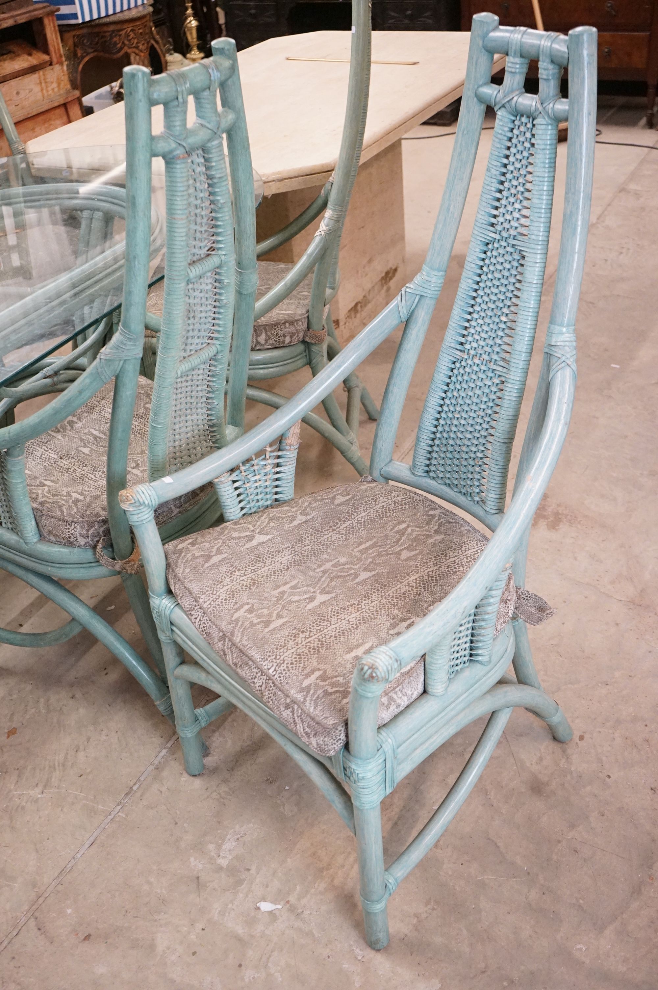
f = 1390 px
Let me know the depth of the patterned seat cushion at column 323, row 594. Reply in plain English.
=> The camera is 6.8 ft from the patterned seat cushion at column 323, row 594.
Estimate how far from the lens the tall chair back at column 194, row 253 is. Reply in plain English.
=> 6.7 ft from the camera.
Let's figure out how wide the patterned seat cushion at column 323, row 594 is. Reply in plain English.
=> roughly 1.5 ft
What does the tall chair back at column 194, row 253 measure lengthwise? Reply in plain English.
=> Looks like 2.0 ft.
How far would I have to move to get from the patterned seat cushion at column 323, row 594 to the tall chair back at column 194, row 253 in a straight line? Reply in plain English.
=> The distance is about 1.8 ft.
